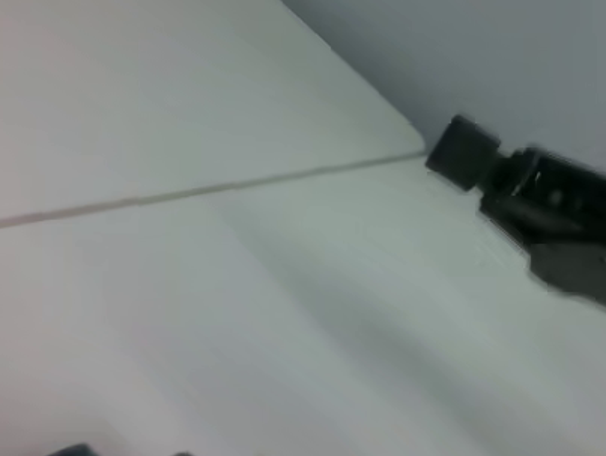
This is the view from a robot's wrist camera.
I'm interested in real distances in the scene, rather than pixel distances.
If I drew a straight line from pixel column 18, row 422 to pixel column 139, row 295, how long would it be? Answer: 9.5 centimeters
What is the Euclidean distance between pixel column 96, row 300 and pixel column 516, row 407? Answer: 23.9 centimeters
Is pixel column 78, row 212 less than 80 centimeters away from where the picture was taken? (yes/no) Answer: yes
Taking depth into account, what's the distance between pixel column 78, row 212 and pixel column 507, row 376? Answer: 25.3 centimeters
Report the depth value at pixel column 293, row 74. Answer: 69.7 centimeters
